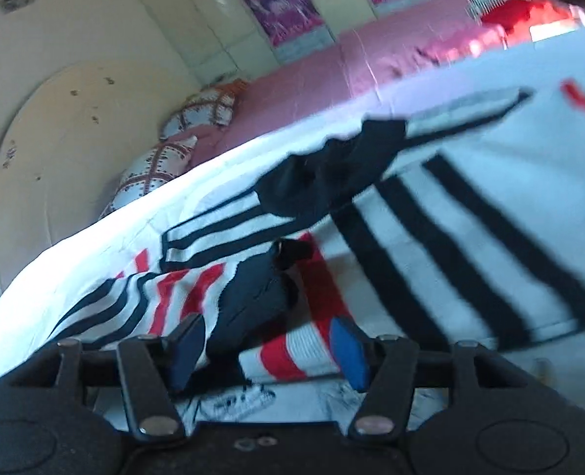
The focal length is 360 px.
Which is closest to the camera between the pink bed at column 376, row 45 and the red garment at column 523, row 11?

red garment

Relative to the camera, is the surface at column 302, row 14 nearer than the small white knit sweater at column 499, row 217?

No

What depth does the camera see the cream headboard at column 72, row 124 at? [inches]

51.8

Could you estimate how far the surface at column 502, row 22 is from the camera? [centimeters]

91.4

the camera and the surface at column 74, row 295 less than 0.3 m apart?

No

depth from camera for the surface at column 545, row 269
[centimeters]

15.5

